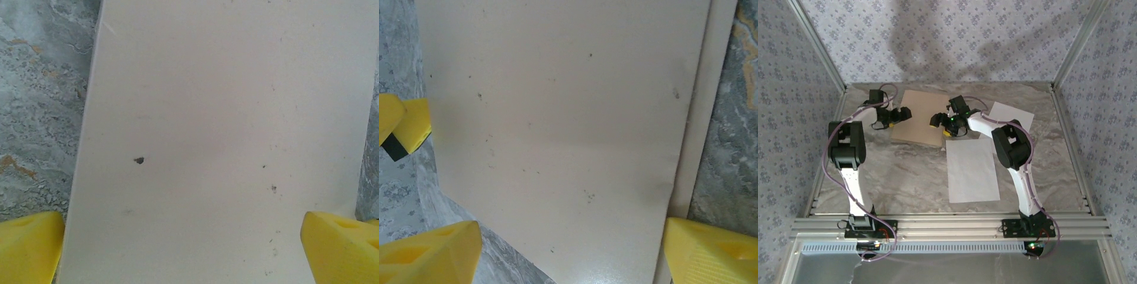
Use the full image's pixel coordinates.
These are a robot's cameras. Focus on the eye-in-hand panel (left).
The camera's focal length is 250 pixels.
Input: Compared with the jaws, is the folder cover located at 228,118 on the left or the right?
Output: right
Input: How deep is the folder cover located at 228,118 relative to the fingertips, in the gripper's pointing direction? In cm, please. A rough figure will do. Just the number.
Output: 6
